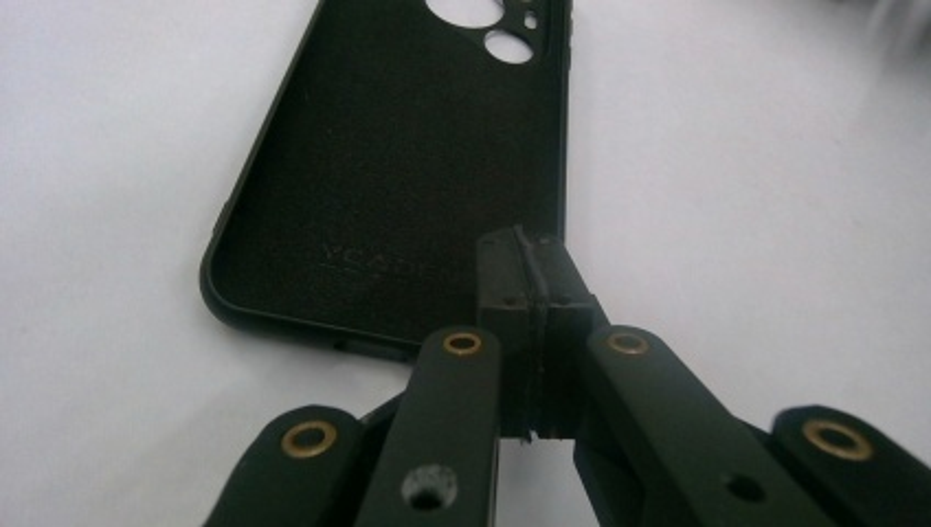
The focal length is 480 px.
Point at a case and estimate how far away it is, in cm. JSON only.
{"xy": [407, 165], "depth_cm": 12.3}
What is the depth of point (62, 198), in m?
0.11
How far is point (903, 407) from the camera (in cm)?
12.8
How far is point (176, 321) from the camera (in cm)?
10.2
